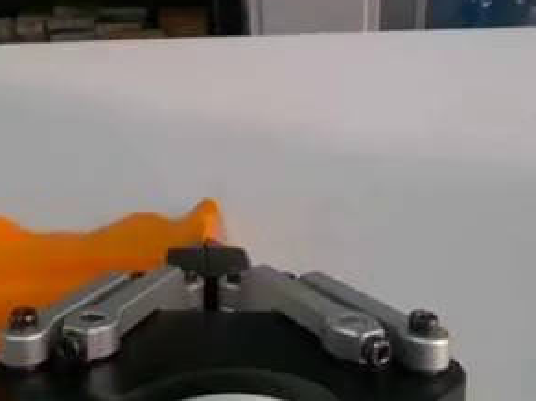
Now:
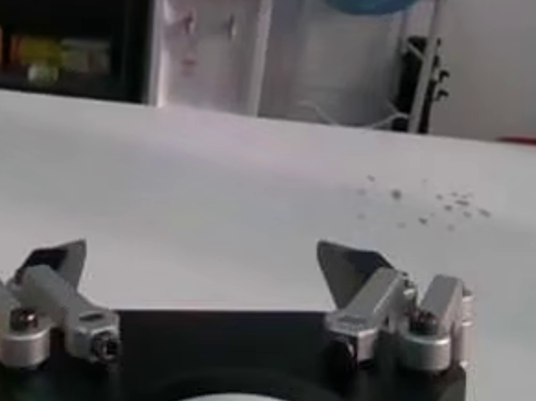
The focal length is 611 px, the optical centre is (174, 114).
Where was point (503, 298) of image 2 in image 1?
out of view
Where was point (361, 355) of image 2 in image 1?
on the gripper
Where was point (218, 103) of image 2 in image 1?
out of view
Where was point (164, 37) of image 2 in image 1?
out of view
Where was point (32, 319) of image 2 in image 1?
on the gripper
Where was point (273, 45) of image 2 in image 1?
out of view
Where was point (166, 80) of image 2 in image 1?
out of view
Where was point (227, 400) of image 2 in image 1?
on the gripper
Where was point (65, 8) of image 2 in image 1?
out of view
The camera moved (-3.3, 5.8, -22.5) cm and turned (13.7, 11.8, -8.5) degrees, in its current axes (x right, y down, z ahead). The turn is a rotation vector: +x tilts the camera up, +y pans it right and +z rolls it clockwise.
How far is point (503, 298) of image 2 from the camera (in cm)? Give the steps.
Match in image 1: out of view, so can't triangulate
Estimated depth ≈ 39.6 cm
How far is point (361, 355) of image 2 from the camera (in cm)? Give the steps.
Match in image 1: it moves with the camera, so can't triangulate
Estimated depth ≈ 15.4 cm
